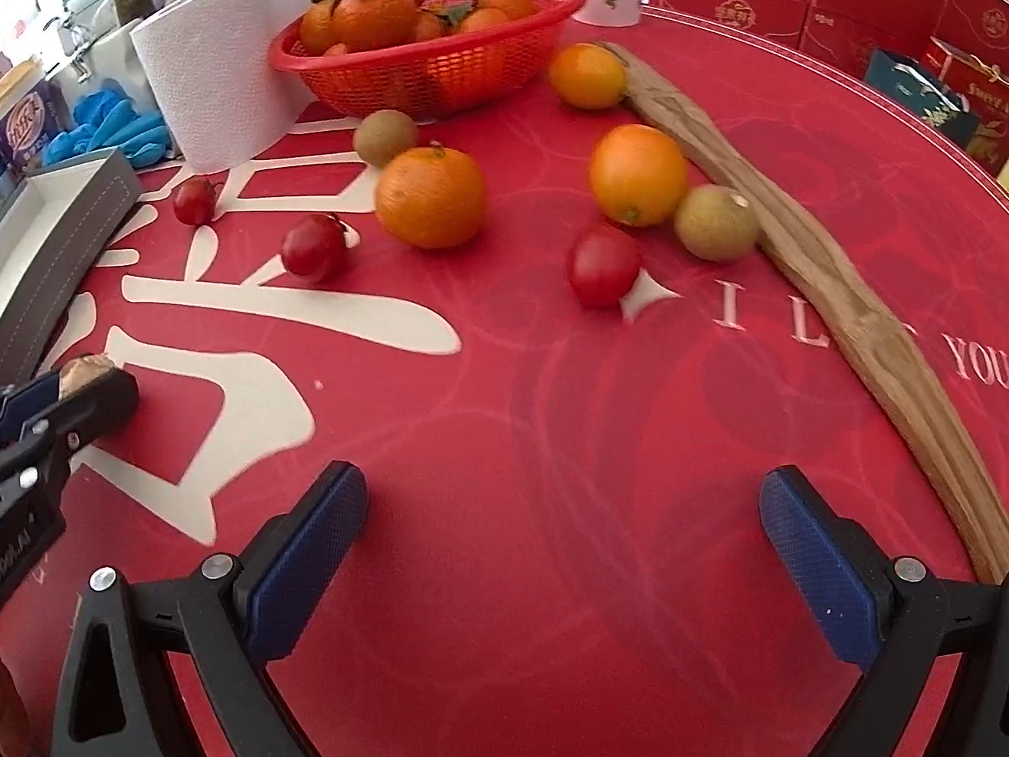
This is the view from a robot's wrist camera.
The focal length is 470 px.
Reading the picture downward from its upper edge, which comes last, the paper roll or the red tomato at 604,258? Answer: The red tomato
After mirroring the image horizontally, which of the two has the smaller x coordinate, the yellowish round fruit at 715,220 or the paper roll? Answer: The yellowish round fruit
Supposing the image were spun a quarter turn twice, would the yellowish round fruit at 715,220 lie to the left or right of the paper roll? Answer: Left
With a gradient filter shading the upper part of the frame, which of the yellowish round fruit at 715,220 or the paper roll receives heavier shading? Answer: The paper roll
